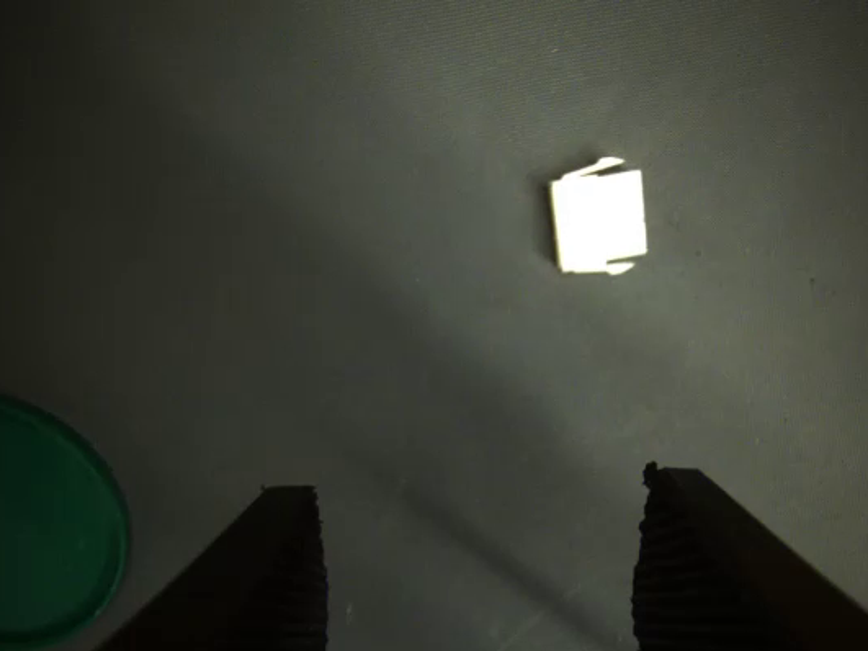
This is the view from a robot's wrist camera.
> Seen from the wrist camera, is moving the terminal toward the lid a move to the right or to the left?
Left
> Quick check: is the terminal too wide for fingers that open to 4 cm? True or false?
False
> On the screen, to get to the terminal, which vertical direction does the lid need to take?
Up
